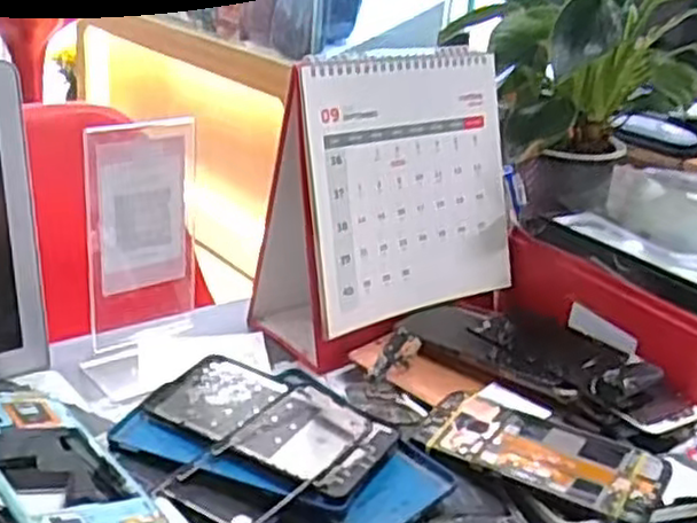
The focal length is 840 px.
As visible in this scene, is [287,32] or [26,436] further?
[287,32]

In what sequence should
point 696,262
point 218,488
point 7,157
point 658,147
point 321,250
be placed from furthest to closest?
point 658,147, point 696,262, point 321,250, point 7,157, point 218,488

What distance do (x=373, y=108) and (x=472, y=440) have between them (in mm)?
259

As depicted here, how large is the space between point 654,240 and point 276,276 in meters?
0.362

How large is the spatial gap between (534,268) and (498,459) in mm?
237

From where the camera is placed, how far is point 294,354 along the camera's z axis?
679 millimetres

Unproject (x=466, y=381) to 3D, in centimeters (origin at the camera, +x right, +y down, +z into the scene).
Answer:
(8.7, 8.8, 62.6)

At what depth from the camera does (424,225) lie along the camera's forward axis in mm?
693

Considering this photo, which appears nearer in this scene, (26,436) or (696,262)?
(26,436)

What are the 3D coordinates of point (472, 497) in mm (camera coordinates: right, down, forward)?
(76, 143, 516)

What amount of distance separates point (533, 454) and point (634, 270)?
0.661 ft

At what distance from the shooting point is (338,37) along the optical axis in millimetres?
2256

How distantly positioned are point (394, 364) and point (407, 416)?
0.066 meters

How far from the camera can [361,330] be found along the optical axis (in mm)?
654

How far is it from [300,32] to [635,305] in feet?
5.764

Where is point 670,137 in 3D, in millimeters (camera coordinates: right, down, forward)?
(545, -211, 1446)

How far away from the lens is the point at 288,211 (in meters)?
0.664

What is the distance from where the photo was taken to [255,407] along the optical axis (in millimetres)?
549

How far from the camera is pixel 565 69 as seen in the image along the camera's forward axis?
2.297 ft

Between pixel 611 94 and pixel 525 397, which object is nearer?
pixel 525 397

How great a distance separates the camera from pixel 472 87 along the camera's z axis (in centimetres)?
70.4

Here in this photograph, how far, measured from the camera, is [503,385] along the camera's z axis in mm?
621

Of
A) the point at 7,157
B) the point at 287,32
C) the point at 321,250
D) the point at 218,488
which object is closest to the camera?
the point at 218,488
